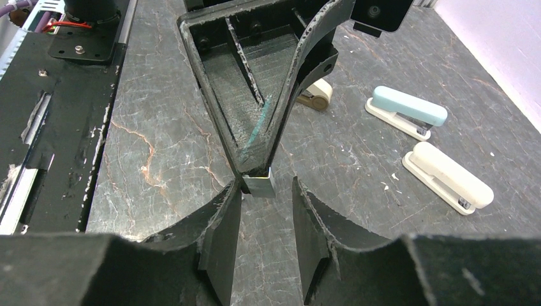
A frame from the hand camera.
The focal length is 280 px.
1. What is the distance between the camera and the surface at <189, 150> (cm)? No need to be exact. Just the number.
32
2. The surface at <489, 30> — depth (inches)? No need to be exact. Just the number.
24
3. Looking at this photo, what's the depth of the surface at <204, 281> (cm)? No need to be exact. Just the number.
7
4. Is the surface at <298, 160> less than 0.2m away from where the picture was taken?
No
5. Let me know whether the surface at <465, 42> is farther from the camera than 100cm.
No
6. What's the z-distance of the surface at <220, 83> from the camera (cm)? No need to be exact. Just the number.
14
